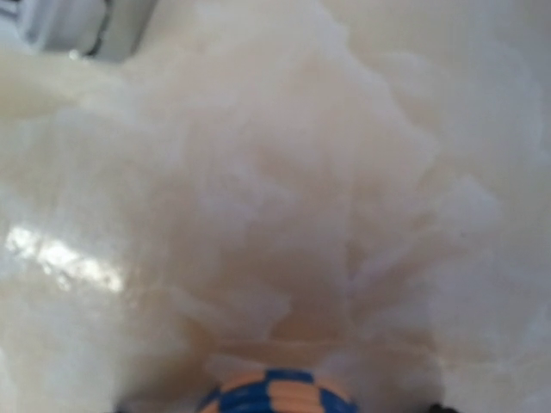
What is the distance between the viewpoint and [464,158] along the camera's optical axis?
0.259ft

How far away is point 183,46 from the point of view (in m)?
0.07

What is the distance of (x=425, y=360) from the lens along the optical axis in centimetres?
8.9

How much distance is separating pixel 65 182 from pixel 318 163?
0.158ft

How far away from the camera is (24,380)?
3.59 inches

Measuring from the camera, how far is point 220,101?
0.251ft

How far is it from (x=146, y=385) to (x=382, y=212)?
6.2cm

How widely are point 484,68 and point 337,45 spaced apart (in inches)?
1.11

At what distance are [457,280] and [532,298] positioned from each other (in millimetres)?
20

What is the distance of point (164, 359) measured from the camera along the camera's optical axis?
89 mm

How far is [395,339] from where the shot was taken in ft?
0.29

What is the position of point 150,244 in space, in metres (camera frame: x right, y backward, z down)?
(-0.023, -0.083, 0.007)

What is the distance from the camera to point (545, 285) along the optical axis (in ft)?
0.28

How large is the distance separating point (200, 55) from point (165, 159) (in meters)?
0.02

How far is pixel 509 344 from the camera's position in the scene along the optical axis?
0.09 metres

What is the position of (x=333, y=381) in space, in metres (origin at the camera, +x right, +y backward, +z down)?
(0.013, -0.090, 0.038)

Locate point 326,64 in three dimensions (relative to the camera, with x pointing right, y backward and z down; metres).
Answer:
(0.010, -0.075, -0.025)
